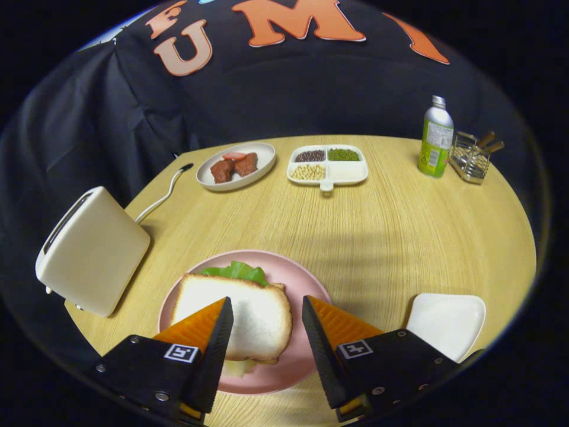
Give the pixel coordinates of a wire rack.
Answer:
(470, 157)

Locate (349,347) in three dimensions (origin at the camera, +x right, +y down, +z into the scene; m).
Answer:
(0.032, 0.069, 0.065)

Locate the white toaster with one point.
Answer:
(91, 255)

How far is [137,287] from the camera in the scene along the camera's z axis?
0.796 feet

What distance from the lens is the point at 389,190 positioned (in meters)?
0.31

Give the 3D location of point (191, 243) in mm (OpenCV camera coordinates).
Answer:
(-162, 59, 308)

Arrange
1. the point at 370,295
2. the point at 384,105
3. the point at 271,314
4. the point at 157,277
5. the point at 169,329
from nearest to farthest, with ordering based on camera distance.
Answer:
the point at 169,329, the point at 271,314, the point at 370,295, the point at 157,277, the point at 384,105

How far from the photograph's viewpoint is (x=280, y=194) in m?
0.36

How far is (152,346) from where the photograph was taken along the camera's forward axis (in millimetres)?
52

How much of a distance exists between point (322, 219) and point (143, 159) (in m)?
0.97

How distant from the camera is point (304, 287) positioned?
0.648 ft

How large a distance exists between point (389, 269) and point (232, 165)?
406 mm

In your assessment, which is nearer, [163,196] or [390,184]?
[390,184]

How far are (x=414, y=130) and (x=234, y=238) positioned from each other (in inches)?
25.46

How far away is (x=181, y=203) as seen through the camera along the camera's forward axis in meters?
0.41

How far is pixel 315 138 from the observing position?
0.55 metres

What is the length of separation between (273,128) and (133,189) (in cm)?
78.9

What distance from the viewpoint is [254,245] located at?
284 mm

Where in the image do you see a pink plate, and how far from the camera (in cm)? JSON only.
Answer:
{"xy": [296, 279], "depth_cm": 20.7}

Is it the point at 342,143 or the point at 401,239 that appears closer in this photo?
the point at 401,239

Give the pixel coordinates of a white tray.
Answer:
(447, 323)

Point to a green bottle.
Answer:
(436, 139)
